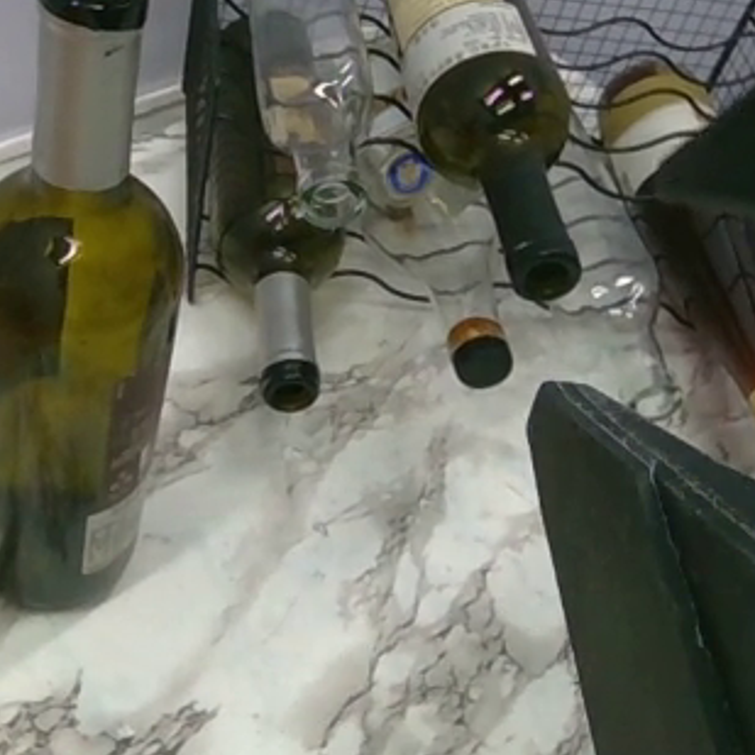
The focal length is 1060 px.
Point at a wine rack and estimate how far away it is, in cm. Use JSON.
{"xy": [624, 6], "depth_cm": 85.4}
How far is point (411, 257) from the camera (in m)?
0.63
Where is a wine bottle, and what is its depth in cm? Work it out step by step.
Position in the image: (487, 91)
Edge pixels: (417, 129), (550, 68)
Size in pixels = sqrt((550 - 417)^2 + (129 - 68)^2) = 146 px
Real size ≈ 6.8 cm
Distance from the camera = focal length * real size / size in pixels = 1060 * 6.8 / 146 = 49.4 cm
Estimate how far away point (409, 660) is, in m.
0.47
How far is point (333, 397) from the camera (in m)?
0.56
